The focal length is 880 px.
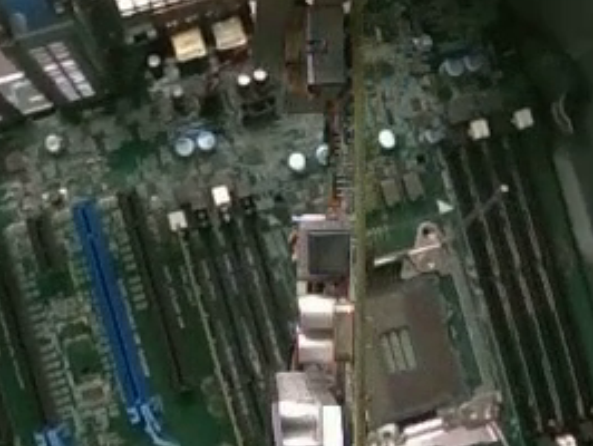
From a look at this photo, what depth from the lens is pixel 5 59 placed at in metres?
0.295

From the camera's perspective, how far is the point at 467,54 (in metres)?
0.402

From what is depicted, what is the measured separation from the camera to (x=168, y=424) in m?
0.378

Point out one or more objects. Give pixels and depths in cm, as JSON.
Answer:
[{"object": "motherboard", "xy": [3, 284], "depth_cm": 37.6}]

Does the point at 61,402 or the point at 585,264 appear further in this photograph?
the point at 585,264

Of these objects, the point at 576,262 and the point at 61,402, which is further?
the point at 576,262

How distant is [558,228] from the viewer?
399 mm

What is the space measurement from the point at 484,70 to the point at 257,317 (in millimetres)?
151

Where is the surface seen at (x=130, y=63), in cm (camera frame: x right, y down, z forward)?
(-7.2, -6.8, 38.1)

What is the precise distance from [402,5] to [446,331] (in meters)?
0.147

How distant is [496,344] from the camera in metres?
0.393

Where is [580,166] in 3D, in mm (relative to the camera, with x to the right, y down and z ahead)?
(123, -24, 386)

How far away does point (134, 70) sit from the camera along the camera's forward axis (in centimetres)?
38.7

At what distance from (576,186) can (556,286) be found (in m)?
0.045

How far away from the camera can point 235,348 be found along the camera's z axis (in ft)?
1.253

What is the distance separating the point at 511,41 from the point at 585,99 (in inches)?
2.19

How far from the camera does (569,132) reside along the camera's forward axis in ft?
1.262
